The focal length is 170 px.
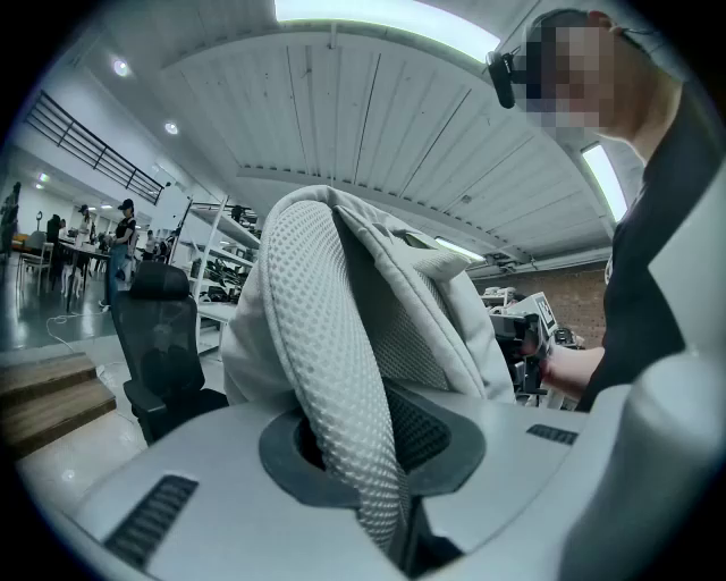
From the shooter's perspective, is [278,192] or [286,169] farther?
[278,192]

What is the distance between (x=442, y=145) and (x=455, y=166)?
1.104 feet

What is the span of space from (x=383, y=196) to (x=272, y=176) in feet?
5.923

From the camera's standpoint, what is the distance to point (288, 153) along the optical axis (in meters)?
1.875

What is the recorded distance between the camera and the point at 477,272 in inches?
157.77

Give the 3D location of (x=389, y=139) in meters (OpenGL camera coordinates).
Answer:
(0.270, 1.702, -1.506)

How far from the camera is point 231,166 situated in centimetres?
193.9

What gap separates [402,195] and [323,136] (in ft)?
4.746

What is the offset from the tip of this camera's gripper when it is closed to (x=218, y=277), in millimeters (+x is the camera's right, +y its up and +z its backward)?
(-1993, 270, -1800)

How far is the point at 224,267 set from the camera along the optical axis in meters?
2.284

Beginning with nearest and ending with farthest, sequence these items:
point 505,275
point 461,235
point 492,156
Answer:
point 492,156 → point 461,235 → point 505,275

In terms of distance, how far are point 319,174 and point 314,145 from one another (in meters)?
0.571

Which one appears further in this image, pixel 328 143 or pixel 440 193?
pixel 440 193

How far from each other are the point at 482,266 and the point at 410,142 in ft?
11.359

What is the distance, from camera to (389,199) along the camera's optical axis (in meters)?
2.501

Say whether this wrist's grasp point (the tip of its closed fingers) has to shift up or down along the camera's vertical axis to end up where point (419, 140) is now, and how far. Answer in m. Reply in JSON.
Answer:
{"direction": "up", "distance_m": 1.700}

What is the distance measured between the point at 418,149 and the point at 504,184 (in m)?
1.193

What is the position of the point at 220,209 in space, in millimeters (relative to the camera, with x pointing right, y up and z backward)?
(-1707, 996, -1558)

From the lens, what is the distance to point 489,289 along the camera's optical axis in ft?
11.517

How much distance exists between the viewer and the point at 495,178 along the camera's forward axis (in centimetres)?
158.6

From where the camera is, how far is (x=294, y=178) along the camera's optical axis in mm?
2276

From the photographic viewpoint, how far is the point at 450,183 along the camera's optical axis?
6.401 feet

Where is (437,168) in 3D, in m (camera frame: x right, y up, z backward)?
(0.898, 1.558, -1.772)

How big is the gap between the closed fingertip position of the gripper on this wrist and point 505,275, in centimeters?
487.4

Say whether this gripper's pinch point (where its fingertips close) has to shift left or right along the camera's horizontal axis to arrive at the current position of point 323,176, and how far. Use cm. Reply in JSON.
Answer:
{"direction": "left", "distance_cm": 64.8}

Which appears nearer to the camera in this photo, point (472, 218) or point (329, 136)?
point (329, 136)

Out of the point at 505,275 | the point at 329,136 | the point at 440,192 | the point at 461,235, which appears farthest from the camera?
the point at 505,275
